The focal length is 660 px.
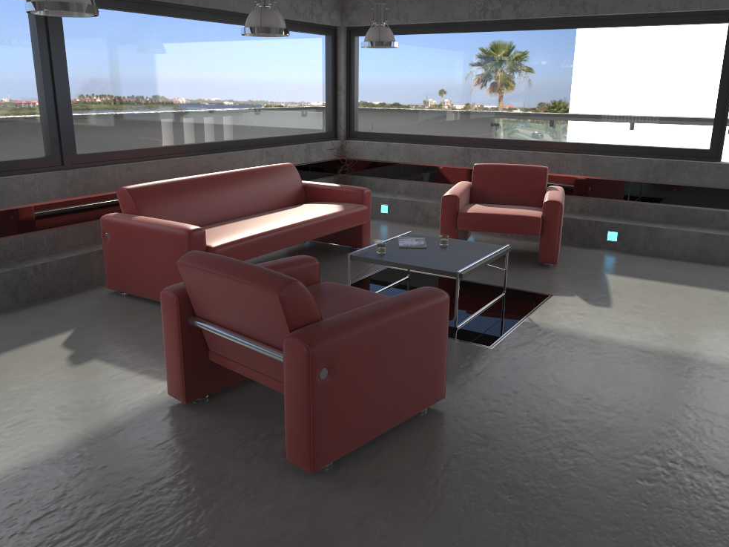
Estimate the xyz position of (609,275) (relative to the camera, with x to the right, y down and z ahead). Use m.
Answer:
(2.31, 0.02, 6.20)

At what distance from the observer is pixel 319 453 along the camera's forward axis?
2.91 metres

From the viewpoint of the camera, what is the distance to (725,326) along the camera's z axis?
490cm

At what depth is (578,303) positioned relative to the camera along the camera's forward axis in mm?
5401

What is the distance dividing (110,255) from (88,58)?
1888 mm

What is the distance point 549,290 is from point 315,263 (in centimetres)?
254

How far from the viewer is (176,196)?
18.8 ft

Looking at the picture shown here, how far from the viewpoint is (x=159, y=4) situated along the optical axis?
20.8 feet

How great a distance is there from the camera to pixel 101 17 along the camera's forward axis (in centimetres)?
592

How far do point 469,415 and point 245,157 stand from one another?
4955 mm

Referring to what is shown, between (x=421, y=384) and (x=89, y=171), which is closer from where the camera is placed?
(x=421, y=384)

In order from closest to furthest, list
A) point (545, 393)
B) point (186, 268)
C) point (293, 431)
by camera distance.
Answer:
point (293, 431) < point (186, 268) < point (545, 393)

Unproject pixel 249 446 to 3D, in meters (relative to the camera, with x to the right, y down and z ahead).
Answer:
(-0.56, 0.84, 3.21)

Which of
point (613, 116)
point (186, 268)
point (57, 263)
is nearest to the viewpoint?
point (186, 268)

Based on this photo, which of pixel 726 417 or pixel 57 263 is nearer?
pixel 726 417

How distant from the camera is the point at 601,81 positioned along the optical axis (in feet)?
24.3

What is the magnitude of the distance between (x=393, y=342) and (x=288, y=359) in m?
0.56

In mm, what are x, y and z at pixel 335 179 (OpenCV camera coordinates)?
(-405, -1319, 9209)

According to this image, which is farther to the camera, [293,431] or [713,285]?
[713,285]

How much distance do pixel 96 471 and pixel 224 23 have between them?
5567mm

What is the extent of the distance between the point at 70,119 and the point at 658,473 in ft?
17.4

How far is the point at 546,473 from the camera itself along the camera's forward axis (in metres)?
3.01

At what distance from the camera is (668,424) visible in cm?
346
